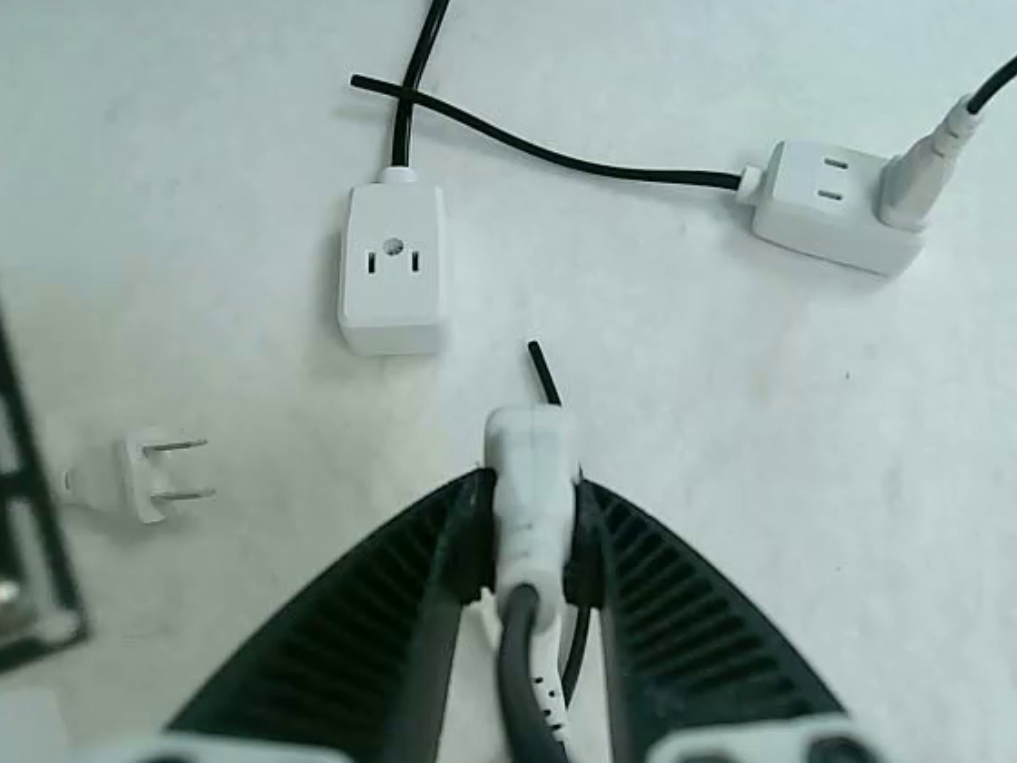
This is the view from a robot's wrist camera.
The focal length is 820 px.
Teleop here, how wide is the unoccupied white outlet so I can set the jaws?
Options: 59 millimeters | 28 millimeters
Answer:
28 millimeters
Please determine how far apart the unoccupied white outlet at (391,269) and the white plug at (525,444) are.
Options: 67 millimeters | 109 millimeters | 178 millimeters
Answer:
109 millimeters
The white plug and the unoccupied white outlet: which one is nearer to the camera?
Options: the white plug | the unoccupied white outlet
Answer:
the white plug
